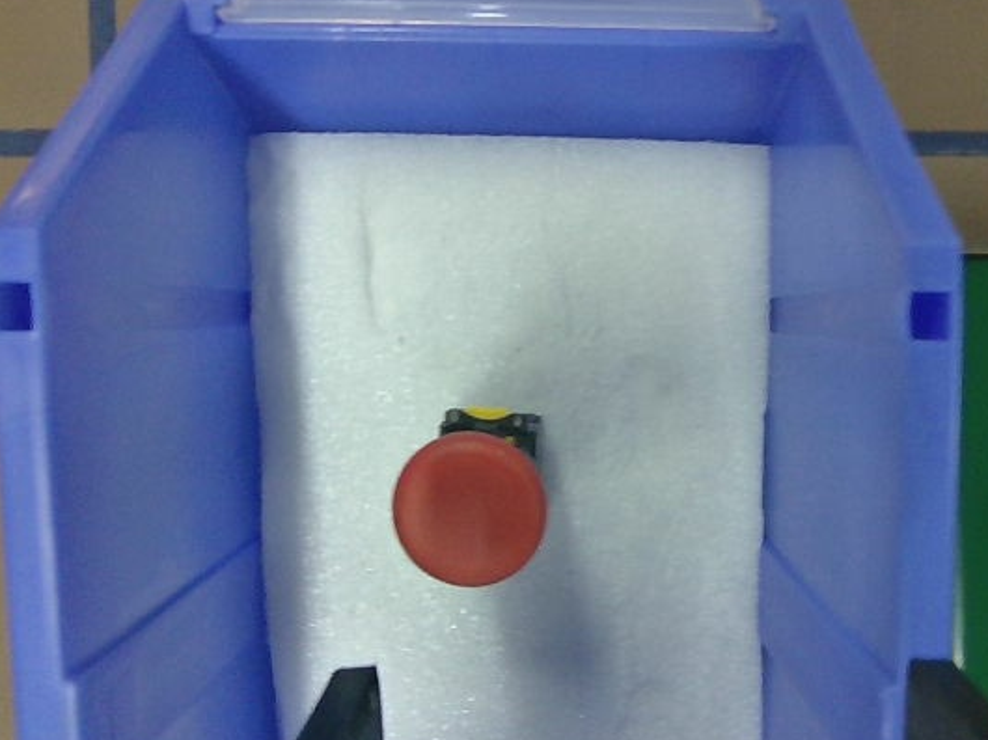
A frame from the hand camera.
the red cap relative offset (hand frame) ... Left 3.6 cm, up 2.2 cm and forward 4.9 cm.
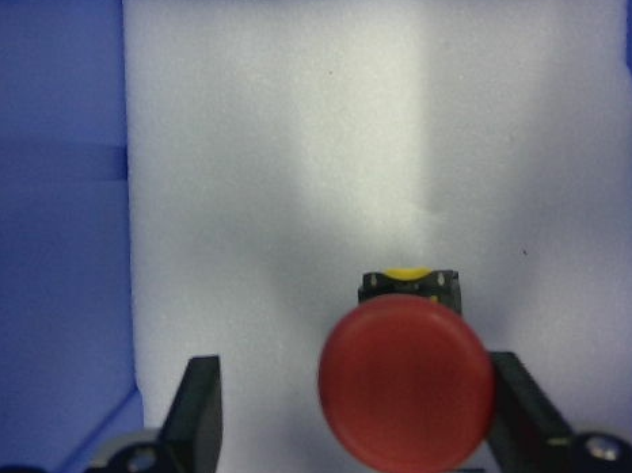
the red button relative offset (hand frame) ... Right 1.1 cm, up 1.1 cm and back 1.4 cm.
